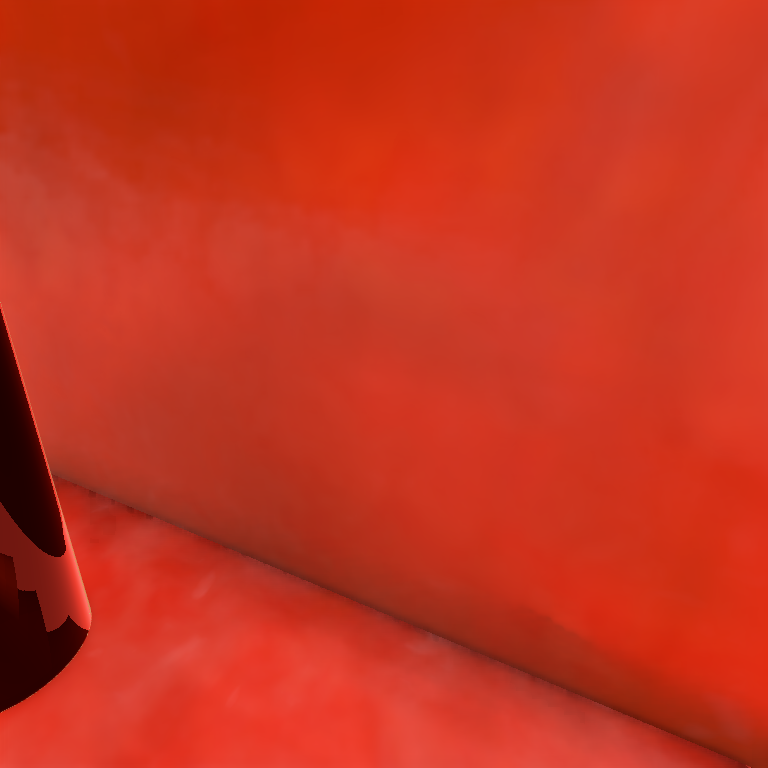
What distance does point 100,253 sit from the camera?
227 mm

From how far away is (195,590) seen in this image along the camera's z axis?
0.787 feet

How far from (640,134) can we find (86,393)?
1.091 ft

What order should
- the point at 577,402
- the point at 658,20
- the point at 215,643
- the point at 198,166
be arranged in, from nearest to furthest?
the point at 658,20 < the point at 577,402 < the point at 198,166 < the point at 215,643

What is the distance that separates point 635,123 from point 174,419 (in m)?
0.263

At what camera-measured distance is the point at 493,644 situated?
0.209 m

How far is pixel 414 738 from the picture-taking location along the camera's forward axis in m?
0.178

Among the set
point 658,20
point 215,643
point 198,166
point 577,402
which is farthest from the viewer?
point 215,643

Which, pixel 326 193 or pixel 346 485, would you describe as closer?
pixel 326 193

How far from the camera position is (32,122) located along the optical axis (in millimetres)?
214

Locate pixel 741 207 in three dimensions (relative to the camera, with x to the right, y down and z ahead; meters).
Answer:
(0.105, -0.052, 0.118)

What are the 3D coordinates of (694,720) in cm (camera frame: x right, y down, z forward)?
(13.8, 15.0, 17.9)

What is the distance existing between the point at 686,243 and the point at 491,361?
72mm

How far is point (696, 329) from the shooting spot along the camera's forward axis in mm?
132

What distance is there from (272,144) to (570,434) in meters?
0.170

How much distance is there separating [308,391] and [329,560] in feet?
0.349

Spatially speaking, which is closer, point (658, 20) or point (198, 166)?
point (658, 20)

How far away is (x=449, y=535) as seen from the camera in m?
0.197

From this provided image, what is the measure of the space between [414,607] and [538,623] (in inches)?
2.56

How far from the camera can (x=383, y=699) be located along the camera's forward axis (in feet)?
0.628

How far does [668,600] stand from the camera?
0.165 meters

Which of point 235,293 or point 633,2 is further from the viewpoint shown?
point 235,293

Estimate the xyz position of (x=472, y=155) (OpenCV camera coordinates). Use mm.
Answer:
(31, -80, 140)
